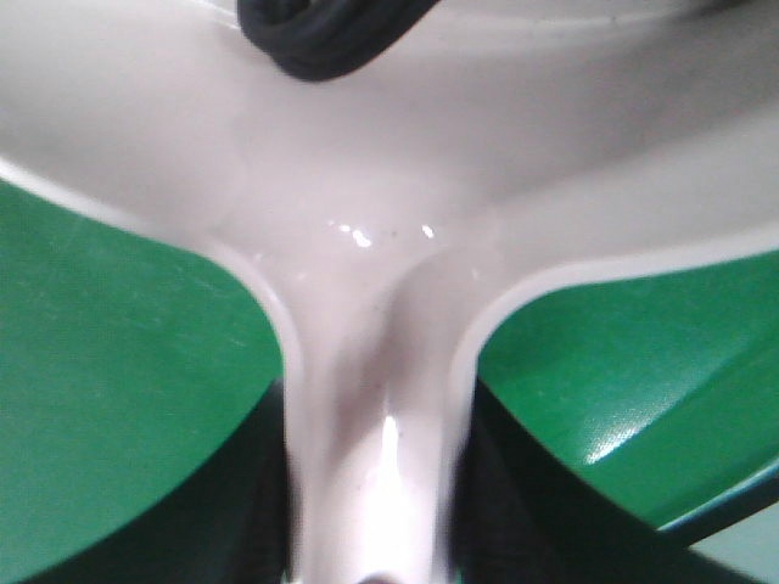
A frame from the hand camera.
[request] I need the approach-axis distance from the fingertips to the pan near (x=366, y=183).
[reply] 1.3cm or so.
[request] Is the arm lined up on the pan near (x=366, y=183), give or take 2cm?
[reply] No.
